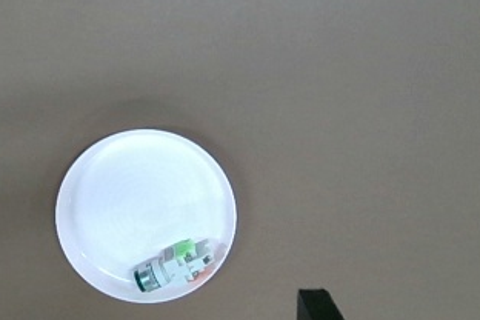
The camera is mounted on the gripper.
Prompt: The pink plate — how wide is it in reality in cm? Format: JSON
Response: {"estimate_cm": 18.4}

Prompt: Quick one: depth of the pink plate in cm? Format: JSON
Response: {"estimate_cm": 61.7}

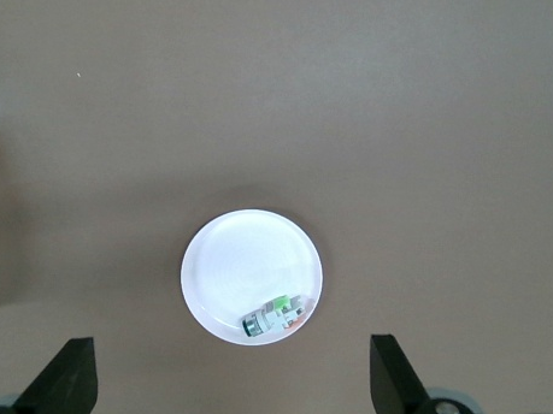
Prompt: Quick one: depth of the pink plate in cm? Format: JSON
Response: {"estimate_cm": 61.4}

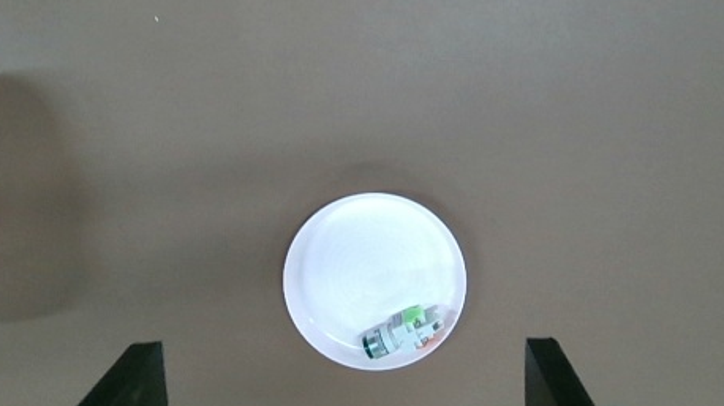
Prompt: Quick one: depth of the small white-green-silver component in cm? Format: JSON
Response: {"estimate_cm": 60.1}

